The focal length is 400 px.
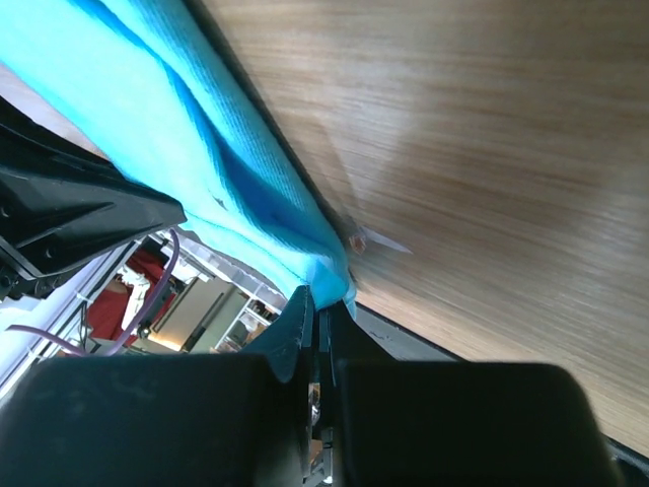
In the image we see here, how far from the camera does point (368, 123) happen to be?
0.202 feet

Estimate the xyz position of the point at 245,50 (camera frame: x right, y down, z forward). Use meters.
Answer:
(-0.013, -0.031, 0.064)

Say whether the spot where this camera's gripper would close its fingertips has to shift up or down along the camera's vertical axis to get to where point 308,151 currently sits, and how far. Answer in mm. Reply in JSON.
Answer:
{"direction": "up", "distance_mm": 37}

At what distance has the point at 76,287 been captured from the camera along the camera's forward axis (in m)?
0.765

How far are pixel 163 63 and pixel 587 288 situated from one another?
85 millimetres

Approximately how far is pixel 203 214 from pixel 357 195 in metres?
0.124

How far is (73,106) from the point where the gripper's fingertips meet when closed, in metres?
0.119

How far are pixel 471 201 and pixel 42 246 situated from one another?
219 mm

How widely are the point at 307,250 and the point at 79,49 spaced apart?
0.075 m

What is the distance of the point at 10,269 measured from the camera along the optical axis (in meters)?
0.195

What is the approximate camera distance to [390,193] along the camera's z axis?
0.255 feet

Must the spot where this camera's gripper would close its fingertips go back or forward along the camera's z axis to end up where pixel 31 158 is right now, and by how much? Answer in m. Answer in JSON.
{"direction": "forward", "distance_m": 0.027}

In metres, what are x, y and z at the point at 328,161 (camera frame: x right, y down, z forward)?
(0.000, -0.017, 0.082)

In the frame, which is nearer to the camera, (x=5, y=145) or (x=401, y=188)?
(x=401, y=188)

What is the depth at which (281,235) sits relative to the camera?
112 millimetres

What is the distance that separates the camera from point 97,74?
0.103 metres

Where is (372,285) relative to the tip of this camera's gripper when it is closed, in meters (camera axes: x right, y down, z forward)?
(0.021, -0.001, 0.010)

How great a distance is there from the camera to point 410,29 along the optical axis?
4.2 cm

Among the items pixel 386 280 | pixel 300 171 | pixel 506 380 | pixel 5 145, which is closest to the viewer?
pixel 506 380

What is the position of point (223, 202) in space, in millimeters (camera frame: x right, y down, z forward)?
(-30, -12, 115)

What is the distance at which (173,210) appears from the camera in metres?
0.213

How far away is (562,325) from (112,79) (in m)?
0.120

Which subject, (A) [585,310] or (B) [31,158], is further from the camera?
(B) [31,158]

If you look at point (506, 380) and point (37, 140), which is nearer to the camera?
point (506, 380)

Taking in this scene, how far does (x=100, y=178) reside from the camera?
19.3 centimetres

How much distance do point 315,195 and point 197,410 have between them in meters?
0.075

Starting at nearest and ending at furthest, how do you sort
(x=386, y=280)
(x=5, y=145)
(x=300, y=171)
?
(x=300, y=171), (x=386, y=280), (x=5, y=145)
